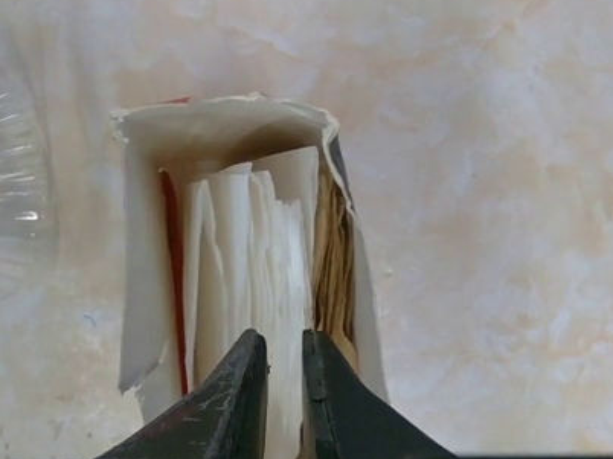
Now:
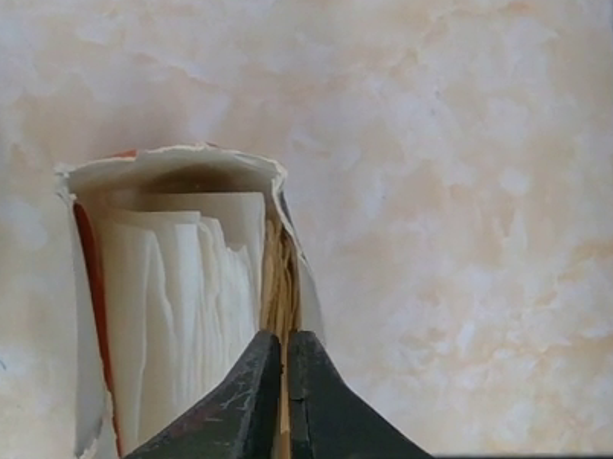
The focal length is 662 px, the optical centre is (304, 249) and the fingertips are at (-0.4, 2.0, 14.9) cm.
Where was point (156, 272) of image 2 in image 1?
[207, 220]
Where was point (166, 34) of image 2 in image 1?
[257, 8]
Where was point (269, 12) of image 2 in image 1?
out of view
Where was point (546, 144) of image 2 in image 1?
out of view
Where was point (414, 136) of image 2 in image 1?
[508, 112]
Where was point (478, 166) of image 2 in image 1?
[579, 146]
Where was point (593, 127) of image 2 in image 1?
out of view
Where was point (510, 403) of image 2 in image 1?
[608, 400]
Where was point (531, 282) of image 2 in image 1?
out of view
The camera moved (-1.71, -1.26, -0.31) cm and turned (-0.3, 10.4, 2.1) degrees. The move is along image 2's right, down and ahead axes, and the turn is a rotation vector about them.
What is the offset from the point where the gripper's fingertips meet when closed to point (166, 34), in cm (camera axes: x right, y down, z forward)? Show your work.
In image 1: (257, 8)
Lens distortion: small
Without the rotation = (257, 8) rotated by (0.3, -10.4, -2.1) degrees = (124, 1)
Parallax in x = 124 - 166 = -42 px
Pixels from centre = 124 - 304 = -180 px
Depth = (focal length * move right - pixels from centre * move ahead) / parallax = (662 * (-1.71) - (-180) * (-0.31)) / (-42) = (-1132.02 - 55.8) / (-42) = -1187.82 / (-42) = 28.3 cm
Right of the camera = (x - centre x) * depth / focal length = (166 - 304) * 28.3 / 662 = -5.9 cm
Down from the camera = (y - centre y) * depth / focal length = (34 - 249) * 28.3 / 662 = -9.2 cm
Offset = (right, down, depth) - fingertips = (-5.9, -9.2, 28.3) - (-0.4, 2.0, 14.9) = (-5.5, -11.2, 13.4) cm
If I closed now, would that point be between the fingertips? no
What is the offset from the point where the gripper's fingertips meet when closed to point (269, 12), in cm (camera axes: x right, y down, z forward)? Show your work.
In image 1: out of view, so can't triangulate
Depth: about 28.8 cm
Right of the camera = (x - centre x) * depth / focal length = (269 - 304) * 28.8 / 662 = -1.5 cm
Down from the camera = (y - centre y) * depth / focal length = (12 - 249) * 28.8 / 662 = -10.3 cm
Offset = (right, down, depth) - fingertips = (-1.5, -10.3, 28.8) - (-0.4, 2.0, 14.9) = (-1.1, -12.3, 13.9) cm
If I closed now, would that point be between the fingertips? no
